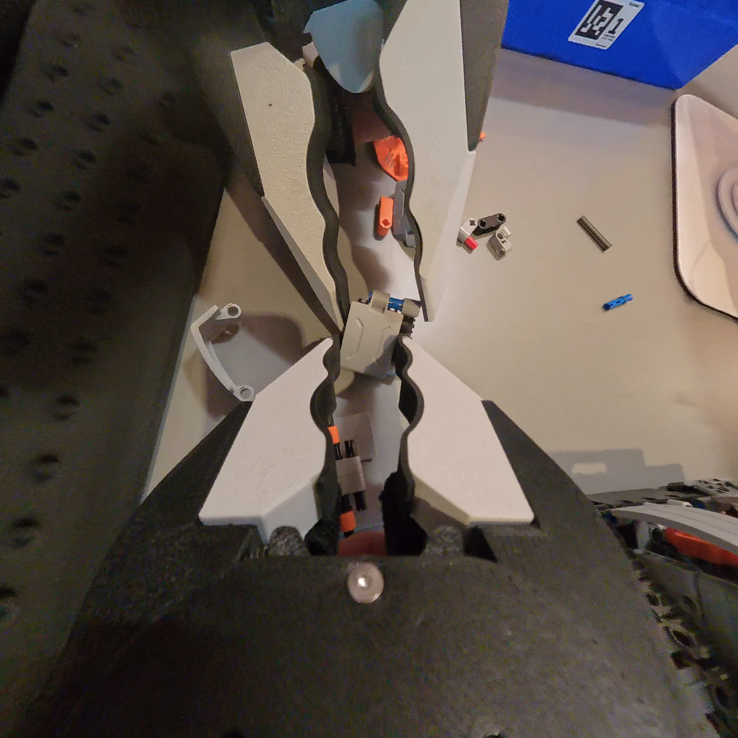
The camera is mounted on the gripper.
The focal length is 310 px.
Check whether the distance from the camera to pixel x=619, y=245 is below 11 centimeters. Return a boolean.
False
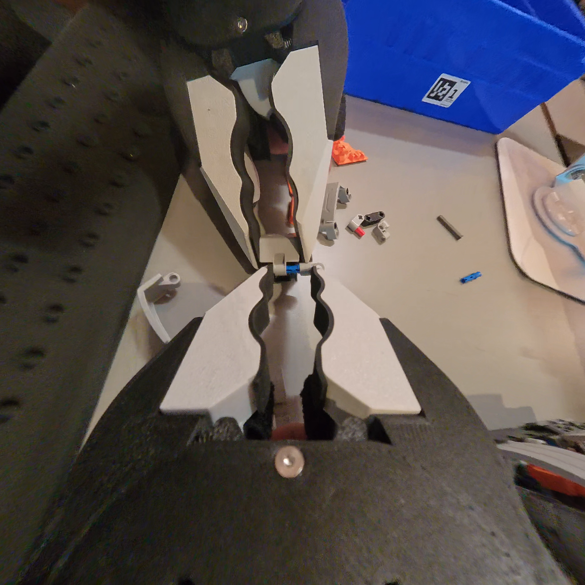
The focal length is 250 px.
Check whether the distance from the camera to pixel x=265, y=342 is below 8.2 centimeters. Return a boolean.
False
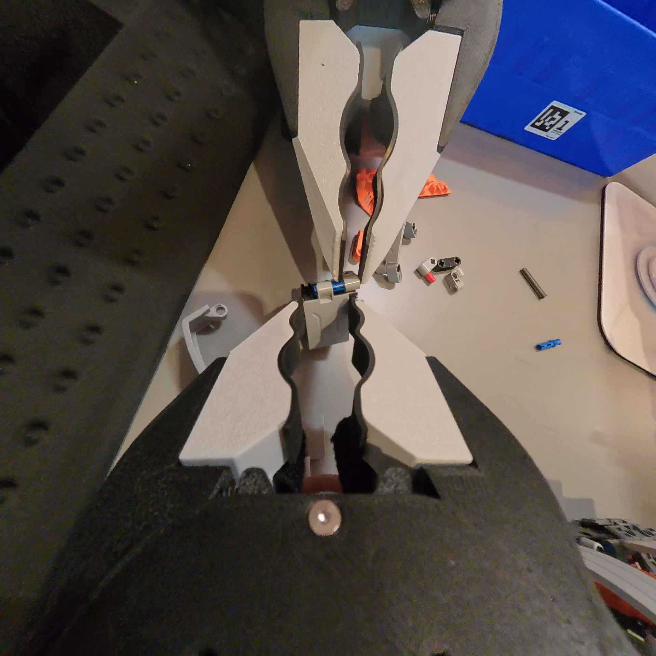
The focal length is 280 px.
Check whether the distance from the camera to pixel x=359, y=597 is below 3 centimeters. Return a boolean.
False
